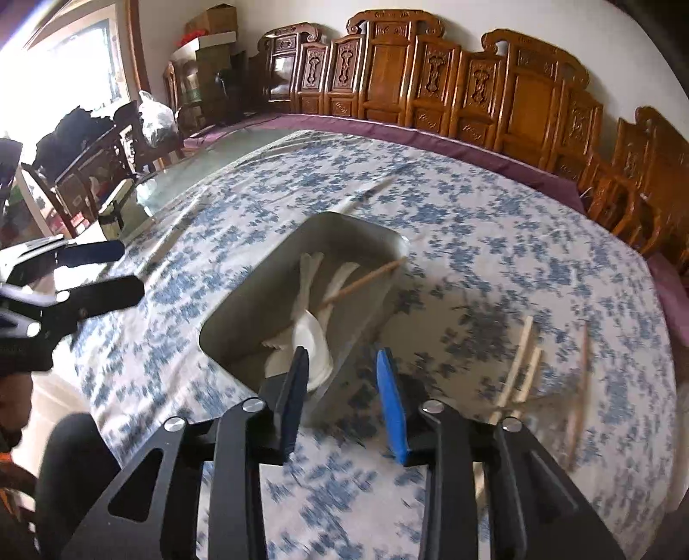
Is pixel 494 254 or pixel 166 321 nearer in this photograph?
pixel 166 321

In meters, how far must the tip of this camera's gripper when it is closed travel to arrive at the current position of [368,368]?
0.111

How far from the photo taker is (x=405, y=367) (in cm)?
23.2

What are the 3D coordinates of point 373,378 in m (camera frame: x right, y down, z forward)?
(0.027, 0.078, 0.226)

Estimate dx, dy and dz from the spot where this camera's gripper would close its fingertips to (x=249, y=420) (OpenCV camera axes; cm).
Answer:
(-3.0, 0.3, -5.9)

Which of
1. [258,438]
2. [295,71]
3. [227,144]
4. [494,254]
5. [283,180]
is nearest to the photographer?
[258,438]

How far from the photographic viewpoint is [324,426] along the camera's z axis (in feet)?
0.653

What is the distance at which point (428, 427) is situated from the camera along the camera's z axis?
72 millimetres

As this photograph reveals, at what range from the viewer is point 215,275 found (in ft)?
1.027

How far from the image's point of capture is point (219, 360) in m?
0.218

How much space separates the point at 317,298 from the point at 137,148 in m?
1.718

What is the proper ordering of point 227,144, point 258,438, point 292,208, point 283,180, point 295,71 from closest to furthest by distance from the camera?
point 258,438
point 292,208
point 283,180
point 227,144
point 295,71

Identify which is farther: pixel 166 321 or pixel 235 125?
pixel 235 125

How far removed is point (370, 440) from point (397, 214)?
1.018ft

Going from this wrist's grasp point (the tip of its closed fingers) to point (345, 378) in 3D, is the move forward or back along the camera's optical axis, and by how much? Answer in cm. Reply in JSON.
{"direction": "forward", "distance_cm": 9.7}

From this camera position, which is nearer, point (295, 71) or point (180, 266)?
point (180, 266)

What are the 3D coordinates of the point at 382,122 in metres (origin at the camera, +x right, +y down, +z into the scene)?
(0.194, -0.829, 1.113)

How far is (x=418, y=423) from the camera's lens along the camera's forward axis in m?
0.074

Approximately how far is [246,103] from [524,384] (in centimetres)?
201.7

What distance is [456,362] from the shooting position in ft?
0.757

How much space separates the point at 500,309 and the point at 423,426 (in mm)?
250

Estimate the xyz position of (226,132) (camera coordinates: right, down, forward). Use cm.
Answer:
(-61.3, -83.6, 112.1)

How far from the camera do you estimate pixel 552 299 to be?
0.889 feet

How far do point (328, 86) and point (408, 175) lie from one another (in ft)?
3.726

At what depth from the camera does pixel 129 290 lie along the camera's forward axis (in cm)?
10.9

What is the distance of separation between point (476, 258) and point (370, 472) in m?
0.283

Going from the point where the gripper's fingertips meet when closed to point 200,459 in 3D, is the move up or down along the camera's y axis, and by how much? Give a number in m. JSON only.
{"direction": "down", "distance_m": 0.017}
